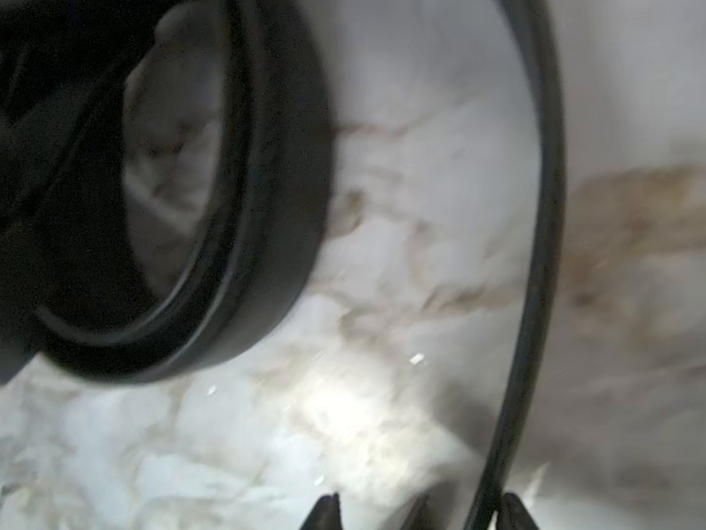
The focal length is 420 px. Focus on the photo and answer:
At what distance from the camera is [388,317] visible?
12.6cm

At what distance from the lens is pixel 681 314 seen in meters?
0.090

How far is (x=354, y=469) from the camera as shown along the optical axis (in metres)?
0.133

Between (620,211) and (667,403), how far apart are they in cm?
4.6

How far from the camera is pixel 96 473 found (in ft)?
0.617

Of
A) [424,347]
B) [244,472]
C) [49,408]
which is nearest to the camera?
[424,347]

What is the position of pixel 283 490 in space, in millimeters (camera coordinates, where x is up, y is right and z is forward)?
(-71, -22, 146)

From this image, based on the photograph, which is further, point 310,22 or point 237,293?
point 310,22

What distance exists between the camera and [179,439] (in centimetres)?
16.7

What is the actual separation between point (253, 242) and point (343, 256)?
0.030m

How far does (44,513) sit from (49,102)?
165mm

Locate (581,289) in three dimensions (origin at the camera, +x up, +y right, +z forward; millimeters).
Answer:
(-6, 59, 101)

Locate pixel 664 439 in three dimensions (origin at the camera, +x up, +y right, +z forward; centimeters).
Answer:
(-4.0, 7.7, 9.2)

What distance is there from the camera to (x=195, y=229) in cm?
16.0

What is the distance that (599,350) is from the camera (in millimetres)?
99

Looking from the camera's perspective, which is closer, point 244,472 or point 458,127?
point 458,127

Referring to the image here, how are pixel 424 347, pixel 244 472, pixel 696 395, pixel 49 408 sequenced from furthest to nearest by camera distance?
pixel 49 408 > pixel 244 472 > pixel 424 347 > pixel 696 395

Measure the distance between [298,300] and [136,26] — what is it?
0.296ft

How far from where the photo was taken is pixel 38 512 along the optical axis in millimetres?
206

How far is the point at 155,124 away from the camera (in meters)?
0.168

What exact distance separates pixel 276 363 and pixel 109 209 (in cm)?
8.3

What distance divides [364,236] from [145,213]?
9.0cm
